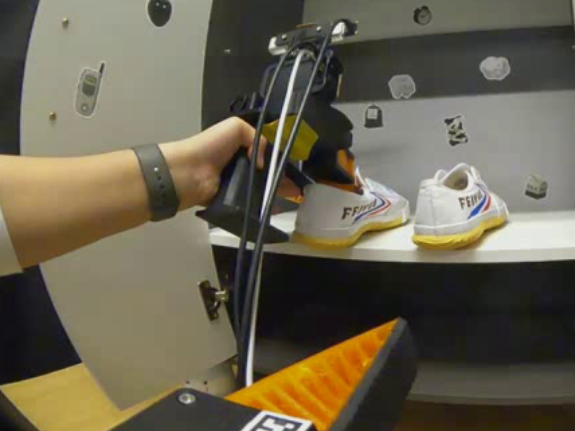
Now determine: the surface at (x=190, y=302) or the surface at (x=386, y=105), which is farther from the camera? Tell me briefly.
Probably the surface at (x=386, y=105).
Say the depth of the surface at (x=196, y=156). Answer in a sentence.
I'd say 35cm.
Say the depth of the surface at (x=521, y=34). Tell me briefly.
55cm or so.
